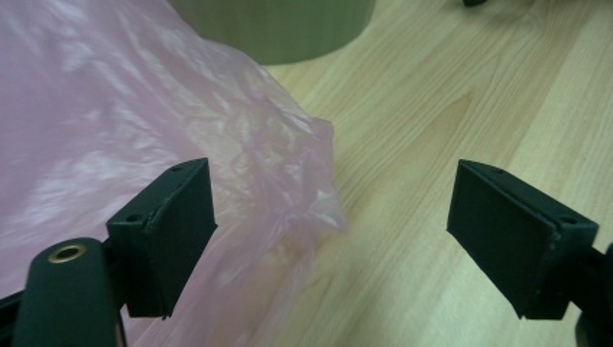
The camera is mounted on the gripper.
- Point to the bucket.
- (282, 28)
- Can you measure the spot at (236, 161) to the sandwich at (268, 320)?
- I can't find the sandwich in this picture.
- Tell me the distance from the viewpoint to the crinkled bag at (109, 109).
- ~7.7 inches
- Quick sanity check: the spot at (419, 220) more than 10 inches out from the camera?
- No
